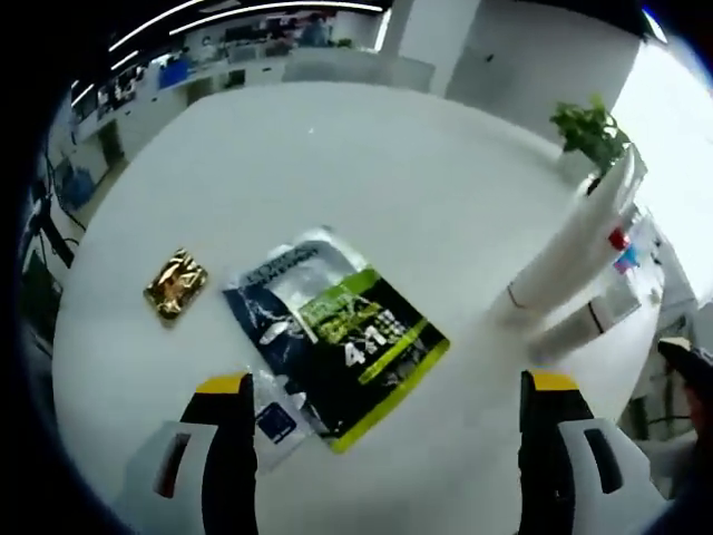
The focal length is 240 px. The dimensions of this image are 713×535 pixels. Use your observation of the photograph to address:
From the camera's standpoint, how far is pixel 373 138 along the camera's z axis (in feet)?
1.19

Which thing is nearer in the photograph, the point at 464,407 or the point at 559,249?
the point at 559,249

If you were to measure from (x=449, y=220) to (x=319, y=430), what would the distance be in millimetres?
250

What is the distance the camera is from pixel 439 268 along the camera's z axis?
0.22 metres

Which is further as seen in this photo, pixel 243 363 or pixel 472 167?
pixel 472 167

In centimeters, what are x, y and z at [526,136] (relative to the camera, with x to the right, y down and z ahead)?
(68.4, -64.3, 80.5)

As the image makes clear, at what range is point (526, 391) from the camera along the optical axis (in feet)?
0.26

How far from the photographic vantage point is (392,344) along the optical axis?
0.549ft

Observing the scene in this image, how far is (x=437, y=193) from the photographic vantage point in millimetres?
295

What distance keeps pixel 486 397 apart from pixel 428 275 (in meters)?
0.12

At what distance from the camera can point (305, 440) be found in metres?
0.12

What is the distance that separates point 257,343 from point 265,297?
0.04m

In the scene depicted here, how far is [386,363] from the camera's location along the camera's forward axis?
6.24 inches

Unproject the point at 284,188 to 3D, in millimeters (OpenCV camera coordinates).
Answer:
(-110, -99, 245)

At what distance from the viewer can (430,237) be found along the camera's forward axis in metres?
0.24

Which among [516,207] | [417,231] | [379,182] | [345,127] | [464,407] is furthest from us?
[345,127]

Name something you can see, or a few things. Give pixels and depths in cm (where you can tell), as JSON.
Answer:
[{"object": "dark green-labelled sachet", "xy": [341, 340], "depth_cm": 16.2}, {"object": "blue square", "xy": [273, 421], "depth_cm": 12.0}, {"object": "small bottle", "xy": [578, 327], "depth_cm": 13.0}, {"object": "white tube", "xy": [570, 240], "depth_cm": 11.4}, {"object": "gold packet", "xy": [175, 283]}]

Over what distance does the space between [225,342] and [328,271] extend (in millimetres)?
102
